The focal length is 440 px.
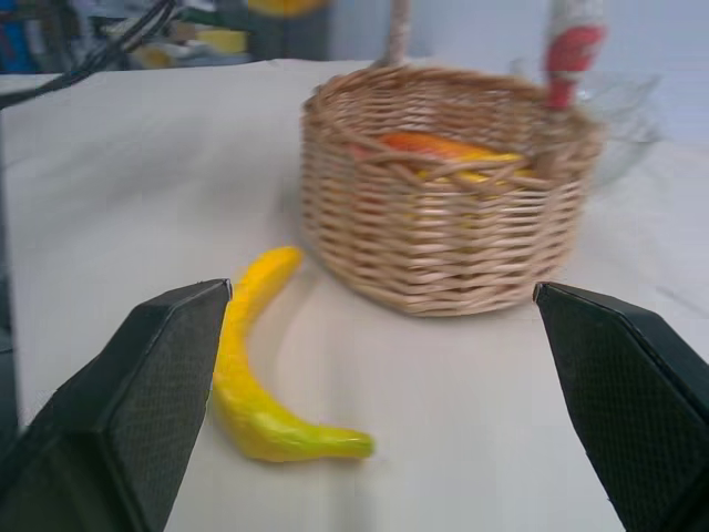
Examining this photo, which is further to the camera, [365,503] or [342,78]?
[342,78]

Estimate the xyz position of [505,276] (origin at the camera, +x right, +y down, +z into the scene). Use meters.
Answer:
(0.089, 0.007, 0.248)

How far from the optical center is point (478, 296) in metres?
0.253

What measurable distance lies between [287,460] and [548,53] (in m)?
0.221

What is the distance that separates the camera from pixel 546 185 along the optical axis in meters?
0.219

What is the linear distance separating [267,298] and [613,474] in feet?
0.633

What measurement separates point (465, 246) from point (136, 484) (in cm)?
20.2

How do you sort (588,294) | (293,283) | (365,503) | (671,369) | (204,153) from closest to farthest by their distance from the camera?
(671,369)
(588,294)
(365,503)
(293,283)
(204,153)

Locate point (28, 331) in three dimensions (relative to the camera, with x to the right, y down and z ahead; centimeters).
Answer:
(-18.1, 3.8, 24.4)

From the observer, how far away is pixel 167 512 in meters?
0.069

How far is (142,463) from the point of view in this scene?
0.198 ft

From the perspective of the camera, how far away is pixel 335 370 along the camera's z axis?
237 millimetres

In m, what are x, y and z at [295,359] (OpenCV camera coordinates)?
(-0.030, 0.053, 0.244)

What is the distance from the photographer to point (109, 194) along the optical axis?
367mm

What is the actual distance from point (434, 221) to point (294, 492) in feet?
0.472

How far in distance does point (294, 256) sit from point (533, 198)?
13.6 centimetres

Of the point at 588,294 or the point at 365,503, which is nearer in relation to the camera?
the point at 588,294

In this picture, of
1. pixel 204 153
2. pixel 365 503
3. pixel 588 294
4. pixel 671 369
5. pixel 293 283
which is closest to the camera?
pixel 671 369

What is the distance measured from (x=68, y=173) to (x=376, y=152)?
31.8cm

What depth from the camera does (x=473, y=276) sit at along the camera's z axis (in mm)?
247

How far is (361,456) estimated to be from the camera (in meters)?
0.185

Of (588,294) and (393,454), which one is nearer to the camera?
(588,294)

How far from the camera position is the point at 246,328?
0.222m
